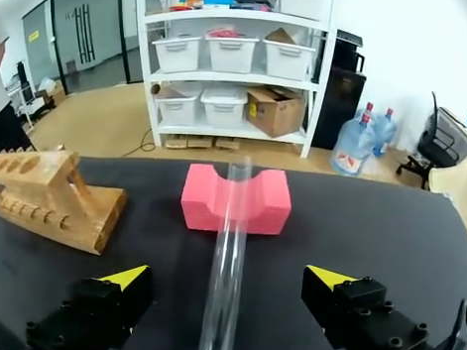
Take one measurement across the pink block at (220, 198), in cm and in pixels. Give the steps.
True size ≈ 8.2 cm
Edges: (182, 195), (290, 204)
Size in pixels = √((290 − 182)² + (204 − 195)²) = 108 px
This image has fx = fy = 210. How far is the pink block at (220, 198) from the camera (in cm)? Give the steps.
Depth = focal length × true size ÷ size in pixels = 210 × 8.2 ÷ 108 = 15.9 cm
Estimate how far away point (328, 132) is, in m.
1.504
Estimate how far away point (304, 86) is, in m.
1.128
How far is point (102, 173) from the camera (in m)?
0.219
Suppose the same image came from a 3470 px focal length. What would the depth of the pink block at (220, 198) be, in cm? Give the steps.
Depth = focal length × true size ÷ size in pixels = 3470 × 8.2 ÷ 108 = 263.5 cm
